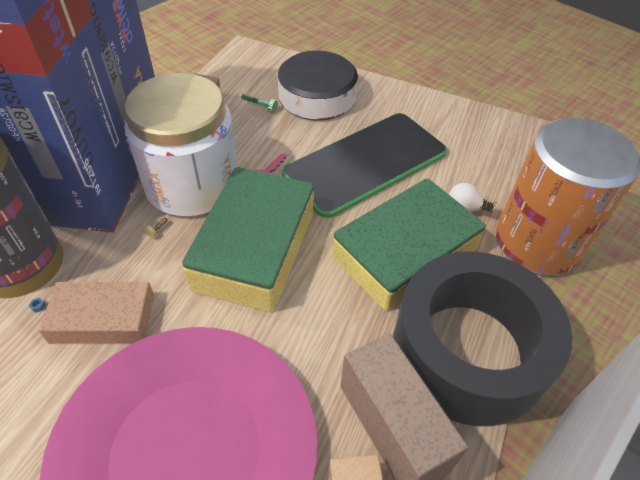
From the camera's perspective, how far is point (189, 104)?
16.65 inches

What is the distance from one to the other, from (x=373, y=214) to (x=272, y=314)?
4.56 inches

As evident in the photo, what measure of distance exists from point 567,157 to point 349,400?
22.8 cm

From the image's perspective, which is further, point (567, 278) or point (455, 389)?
point (567, 278)

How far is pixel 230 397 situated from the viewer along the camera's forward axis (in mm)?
368

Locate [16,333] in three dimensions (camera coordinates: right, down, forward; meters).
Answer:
(-0.227, 0.070, 0.399)

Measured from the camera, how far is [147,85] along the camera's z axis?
437mm

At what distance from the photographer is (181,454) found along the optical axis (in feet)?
1.127

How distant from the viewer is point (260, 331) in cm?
40.5

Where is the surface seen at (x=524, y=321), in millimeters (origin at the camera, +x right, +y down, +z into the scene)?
(148, 59, 387)

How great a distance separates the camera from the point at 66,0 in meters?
0.353

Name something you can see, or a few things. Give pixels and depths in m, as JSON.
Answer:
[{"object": "can", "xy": [317, 85], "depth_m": 0.546}]

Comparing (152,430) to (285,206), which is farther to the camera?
(285,206)

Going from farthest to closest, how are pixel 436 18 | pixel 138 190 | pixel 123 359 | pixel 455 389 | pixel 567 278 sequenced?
pixel 436 18 > pixel 138 190 > pixel 567 278 > pixel 123 359 > pixel 455 389

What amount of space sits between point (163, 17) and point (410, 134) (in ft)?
1.240

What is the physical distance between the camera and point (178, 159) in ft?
1.371

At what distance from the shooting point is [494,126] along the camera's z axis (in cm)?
56.7

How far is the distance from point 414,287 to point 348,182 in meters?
0.154
